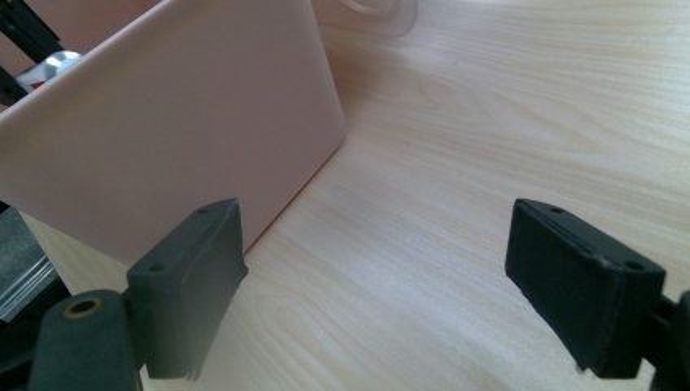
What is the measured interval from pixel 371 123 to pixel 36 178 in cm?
17.7

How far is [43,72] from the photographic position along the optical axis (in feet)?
0.586

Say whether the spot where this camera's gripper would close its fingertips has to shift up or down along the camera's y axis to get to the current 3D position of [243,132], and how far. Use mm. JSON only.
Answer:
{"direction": "up", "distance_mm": 36}

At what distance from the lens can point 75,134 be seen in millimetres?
115

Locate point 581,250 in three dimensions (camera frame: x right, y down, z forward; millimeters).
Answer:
(49, 11, 72)

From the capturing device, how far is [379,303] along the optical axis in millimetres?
171

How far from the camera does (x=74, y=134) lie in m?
0.114

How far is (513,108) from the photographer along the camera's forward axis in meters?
0.214

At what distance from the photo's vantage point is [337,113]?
21.5 cm

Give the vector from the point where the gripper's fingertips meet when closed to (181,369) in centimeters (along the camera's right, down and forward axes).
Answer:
(-4.1, 2.8, -4.3)

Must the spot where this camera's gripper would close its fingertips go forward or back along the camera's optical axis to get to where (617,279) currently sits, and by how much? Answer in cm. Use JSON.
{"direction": "back", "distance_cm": 4.8}

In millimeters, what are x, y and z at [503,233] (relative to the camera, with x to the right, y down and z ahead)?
(78, 19, 174)

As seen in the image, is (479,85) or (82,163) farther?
(479,85)

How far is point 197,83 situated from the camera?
5.46 inches

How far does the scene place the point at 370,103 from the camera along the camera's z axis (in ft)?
0.814

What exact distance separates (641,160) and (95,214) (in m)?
0.247

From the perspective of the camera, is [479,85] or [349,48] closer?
[479,85]

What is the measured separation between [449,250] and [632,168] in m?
0.099

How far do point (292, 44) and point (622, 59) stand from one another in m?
0.199

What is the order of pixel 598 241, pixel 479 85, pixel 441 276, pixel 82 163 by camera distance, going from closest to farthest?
pixel 598 241
pixel 82 163
pixel 441 276
pixel 479 85

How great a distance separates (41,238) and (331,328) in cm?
24.0

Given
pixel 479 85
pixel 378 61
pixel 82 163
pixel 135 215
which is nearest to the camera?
pixel 82 163

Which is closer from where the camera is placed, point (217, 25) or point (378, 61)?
point (217, 25)

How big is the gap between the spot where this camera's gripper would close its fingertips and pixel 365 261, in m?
0.078

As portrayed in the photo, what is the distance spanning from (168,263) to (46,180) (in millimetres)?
81

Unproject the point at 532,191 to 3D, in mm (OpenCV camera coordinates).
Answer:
(97, -2, 181)

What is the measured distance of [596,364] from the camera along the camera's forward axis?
0.070 m
